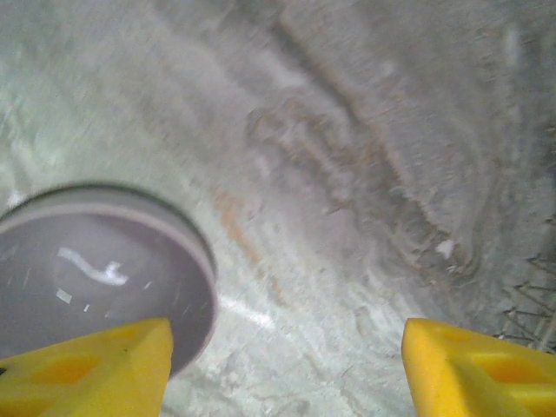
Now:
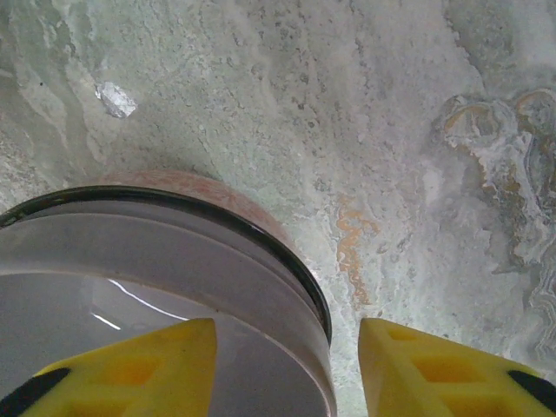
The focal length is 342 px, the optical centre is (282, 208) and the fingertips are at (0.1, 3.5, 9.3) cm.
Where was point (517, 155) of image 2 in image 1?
[302, 135]
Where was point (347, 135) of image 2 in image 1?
[199, 147]
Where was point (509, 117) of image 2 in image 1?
[287, 116]
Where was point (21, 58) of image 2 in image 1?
out of view
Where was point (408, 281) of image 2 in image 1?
[277, 235]
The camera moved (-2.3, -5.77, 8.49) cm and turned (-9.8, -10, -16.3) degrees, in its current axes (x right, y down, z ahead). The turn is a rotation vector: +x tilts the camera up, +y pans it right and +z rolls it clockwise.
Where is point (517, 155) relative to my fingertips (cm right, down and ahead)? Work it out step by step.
In image 1: (302, 135)
Lens distortion: small
Corrected for the turn = (302, 135) rotated by (9.8, 10, 16.3) degrees = (396, 86)
Disparity in x = 396 − 517 = -121 px
Pixels from centre = 396 − 282 = 114 px
Depth = (focal length × move right − pixels from centre × move ahead) / disparity = (342 × (-2.3) − 114 × 8.49) / (-121) = (-786.6 − 967.86) / (-121) = -1754.46 / (-121) = 14.5 cm
Right of the camera = (x − centre x) × depth / focal length = (517 − 282) × 14.5 / 342 = 10.0 cm
Down from the camera = (y − centre y) × depth / focal length = (155 − 208) × 14.5 / 342 = -2.2 cm
Offset = (right, down, depth) − fingertips = (10.0, -2.2, 14.5) − (0.1, 3.5, 9.3) = (9.9, -5.7, 5.2) cm
If I closed now, would that point be between the fingertips? no
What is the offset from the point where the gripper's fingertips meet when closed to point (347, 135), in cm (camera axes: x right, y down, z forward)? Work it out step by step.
In image 1: (199, 147)
Lens distortion: small
Corrected for the turn = (199, 147) rotated by (9.8, 10, 16.3) degrees = (286, 74)
Disparity in x = 286 − 347 = -61 px
Pixels from centre = 286 − 282 = 4 px
Depth = (focal length × move right − pixels from centre × move ahead) / disparity = (342 × (-2.3) − 4 × 8.49) / (-61) = (-786.6 − 33.96) / (-61) = -820.56 / (-61) = 13.5 cm
Right of the camera = (x − centre x) × depth / focal length = (347 − 282) × 13.5 / 342 = 2.6 cm
Down from the camera = (y − centre y) × depth / focal length = (135 − 208) × 13.5 / 342 = -2.9 cm
Offset = (right, down, depth) − fingertips = (2.6, -2.9, 13.5) − (0.1, 3.5, 9.3) = (2.5, -6.4, 4.2) cm
If I closed now, would that point be between the fingertips? no
